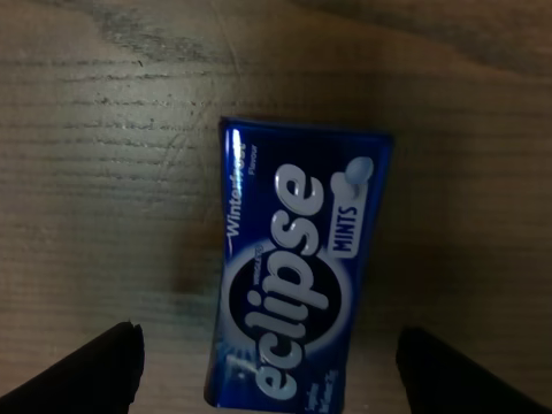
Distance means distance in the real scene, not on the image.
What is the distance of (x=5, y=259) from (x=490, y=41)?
0.489ft

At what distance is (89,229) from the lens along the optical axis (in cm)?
10.9

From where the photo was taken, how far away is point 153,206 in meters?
0.108

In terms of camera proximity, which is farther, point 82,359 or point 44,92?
point 44,92

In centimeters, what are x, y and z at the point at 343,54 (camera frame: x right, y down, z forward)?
(1.7, -4.0, 9.8)

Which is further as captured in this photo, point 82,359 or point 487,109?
point 487,109

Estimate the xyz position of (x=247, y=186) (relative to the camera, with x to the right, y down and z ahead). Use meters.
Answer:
(-0.006, -0.004, 0.082)

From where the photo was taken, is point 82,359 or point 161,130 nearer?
point 82,359

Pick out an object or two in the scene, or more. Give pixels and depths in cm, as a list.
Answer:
- blue mint pack (300, 282): 8.5 cm

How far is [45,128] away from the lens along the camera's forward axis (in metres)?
0.102

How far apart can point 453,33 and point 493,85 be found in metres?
0.018

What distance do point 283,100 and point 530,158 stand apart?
71mm

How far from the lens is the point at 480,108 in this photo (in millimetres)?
101

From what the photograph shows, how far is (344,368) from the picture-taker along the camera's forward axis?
0.092 m

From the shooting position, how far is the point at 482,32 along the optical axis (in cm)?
9.7

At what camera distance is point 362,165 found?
0.080 metres

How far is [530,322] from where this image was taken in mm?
117

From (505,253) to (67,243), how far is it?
5.11 inches
